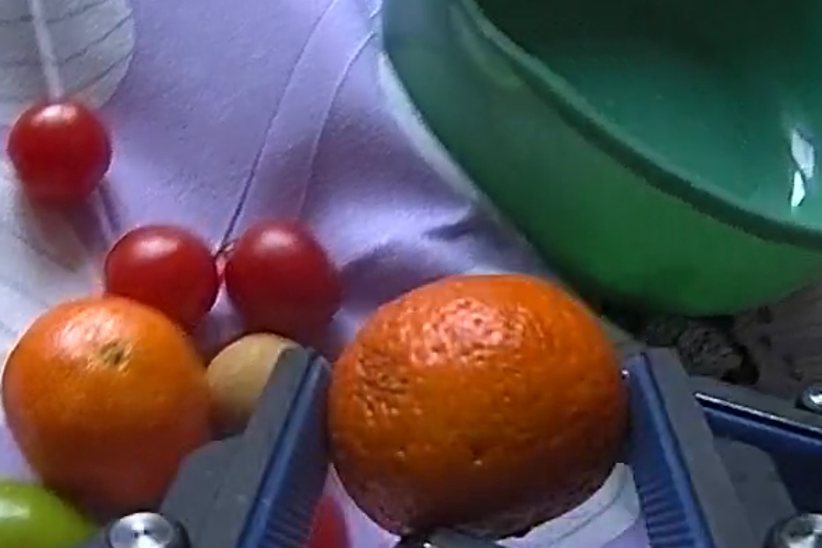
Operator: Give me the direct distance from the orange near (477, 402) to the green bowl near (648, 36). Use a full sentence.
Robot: The distance separating the orange near (477, 402) and the green bowl near (648, 36) is roughly 258 mm.
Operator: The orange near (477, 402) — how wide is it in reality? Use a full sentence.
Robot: Width-wise, the orange near (477, 402) comes in at 39 mm.
